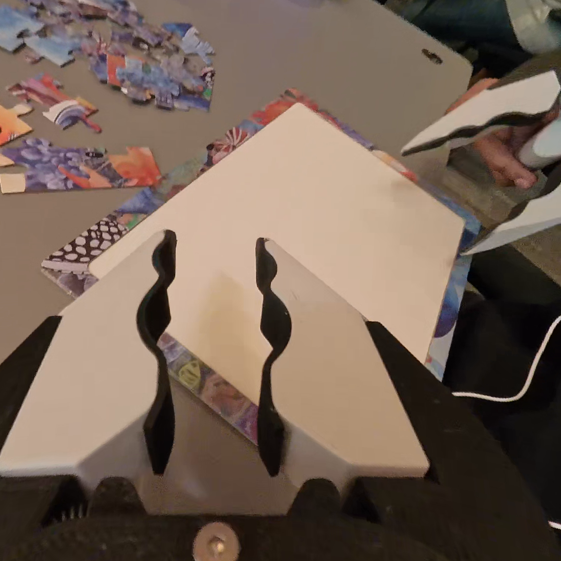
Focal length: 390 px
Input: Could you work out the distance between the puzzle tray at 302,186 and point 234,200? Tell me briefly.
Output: ~2.6 inches
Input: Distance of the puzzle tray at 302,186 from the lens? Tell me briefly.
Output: The depth is 12.0 inches.
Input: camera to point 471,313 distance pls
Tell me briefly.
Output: That's 13.4 inches.
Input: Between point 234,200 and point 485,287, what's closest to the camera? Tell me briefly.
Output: Point 234,200 is the nearer one.
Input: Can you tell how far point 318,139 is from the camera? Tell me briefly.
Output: The depth is 13.8 inches.
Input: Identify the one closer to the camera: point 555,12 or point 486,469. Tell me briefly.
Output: Point 486,469 is closer to the camera.
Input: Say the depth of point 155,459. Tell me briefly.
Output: Close to 2.8 inches.
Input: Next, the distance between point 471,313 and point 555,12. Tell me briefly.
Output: 70.3 inches
